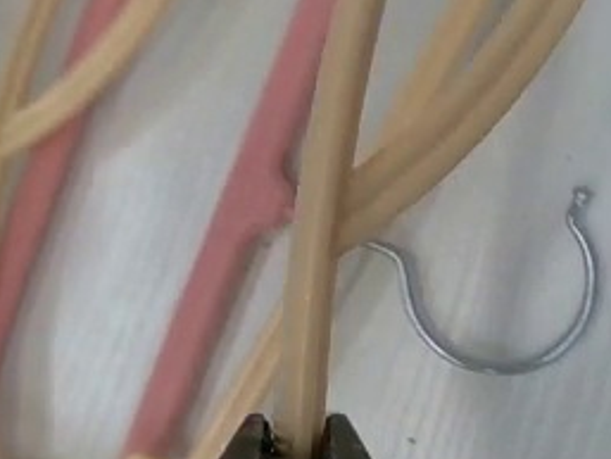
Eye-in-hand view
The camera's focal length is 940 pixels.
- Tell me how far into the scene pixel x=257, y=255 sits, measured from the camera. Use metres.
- Approximately 0.251 m.
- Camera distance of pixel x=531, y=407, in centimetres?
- Approximately 22.7 cm.
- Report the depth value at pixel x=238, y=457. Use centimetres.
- Approximately 12.2 cm.
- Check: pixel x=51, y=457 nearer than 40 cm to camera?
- Yep.
